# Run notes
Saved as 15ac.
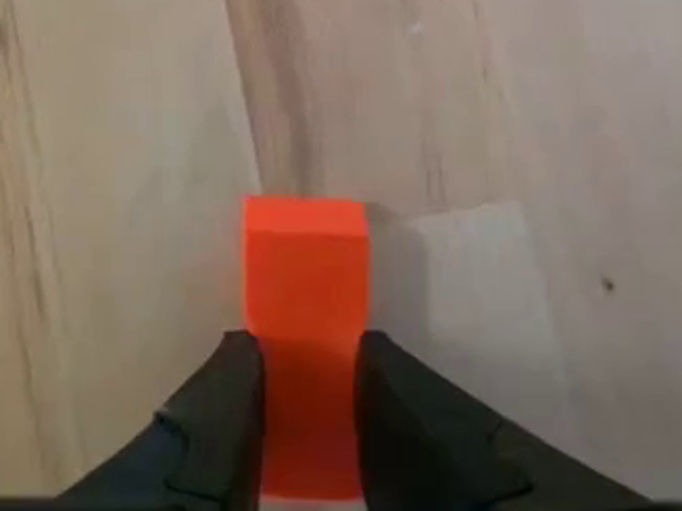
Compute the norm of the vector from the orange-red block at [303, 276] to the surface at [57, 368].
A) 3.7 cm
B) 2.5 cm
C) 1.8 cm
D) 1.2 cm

A

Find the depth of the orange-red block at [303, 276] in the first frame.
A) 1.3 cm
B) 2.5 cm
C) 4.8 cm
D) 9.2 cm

D

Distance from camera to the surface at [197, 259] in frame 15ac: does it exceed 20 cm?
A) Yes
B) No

B

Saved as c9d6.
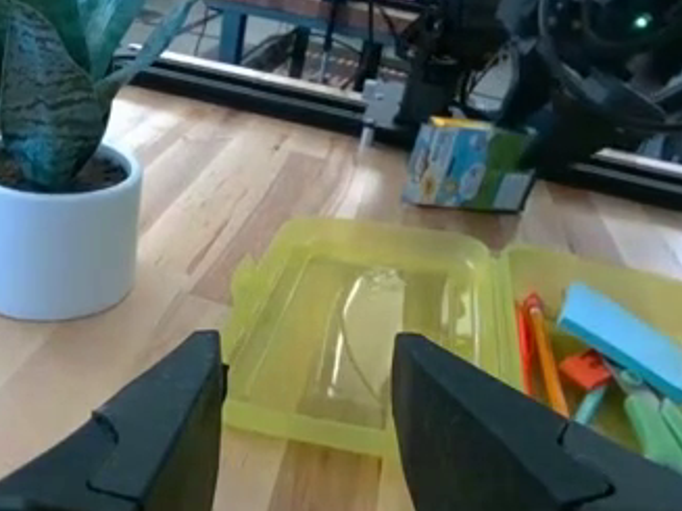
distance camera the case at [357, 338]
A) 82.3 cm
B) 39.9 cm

B

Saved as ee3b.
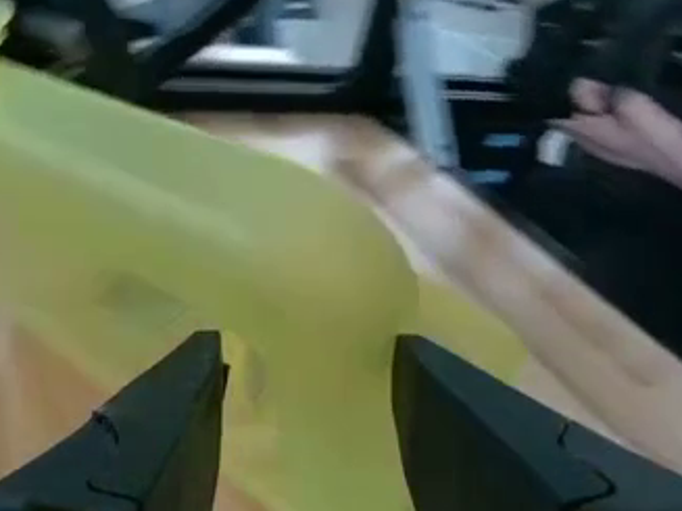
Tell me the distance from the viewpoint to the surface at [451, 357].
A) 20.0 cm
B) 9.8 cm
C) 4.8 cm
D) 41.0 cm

B

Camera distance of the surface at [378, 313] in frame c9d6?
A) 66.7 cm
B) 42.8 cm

B

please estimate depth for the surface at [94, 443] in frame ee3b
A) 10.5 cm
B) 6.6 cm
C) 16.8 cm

B

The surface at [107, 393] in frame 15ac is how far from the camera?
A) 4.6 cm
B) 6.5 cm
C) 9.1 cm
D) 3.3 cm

C

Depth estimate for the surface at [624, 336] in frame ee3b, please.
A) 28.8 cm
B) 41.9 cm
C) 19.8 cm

B

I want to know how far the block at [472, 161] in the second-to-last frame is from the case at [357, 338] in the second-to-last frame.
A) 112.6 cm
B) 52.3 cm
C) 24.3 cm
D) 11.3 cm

C

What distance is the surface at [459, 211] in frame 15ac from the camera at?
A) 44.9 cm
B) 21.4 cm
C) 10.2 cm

C

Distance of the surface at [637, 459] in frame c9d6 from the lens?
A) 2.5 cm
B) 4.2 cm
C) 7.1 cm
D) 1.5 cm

C

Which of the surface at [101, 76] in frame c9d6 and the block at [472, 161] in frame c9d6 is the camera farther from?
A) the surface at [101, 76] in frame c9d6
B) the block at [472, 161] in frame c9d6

B

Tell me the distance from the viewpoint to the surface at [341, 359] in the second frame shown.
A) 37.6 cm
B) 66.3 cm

A

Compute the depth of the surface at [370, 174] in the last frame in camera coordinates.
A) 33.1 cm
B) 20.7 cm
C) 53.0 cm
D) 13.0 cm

C

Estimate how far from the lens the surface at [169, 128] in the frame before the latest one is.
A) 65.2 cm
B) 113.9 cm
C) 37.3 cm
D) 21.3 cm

A

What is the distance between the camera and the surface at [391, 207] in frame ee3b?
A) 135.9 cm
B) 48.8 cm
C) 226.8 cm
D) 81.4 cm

B

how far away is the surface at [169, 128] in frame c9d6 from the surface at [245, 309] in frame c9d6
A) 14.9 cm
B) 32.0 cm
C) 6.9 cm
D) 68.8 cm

B

